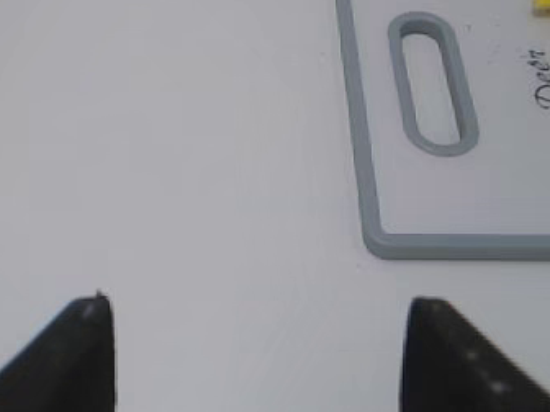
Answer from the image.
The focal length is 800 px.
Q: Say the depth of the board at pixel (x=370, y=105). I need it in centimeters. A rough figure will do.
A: I'd say 45 cm.
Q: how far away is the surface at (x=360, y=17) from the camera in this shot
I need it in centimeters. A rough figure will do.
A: It's 49 cm away.
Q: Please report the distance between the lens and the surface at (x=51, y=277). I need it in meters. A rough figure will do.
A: Approximately 0.38 m.
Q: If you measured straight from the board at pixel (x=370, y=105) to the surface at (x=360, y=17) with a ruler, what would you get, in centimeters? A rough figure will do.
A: Just about 7 cm.
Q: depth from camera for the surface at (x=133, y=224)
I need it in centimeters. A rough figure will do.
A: 40 cm or so.
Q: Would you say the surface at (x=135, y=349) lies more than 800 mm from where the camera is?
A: no
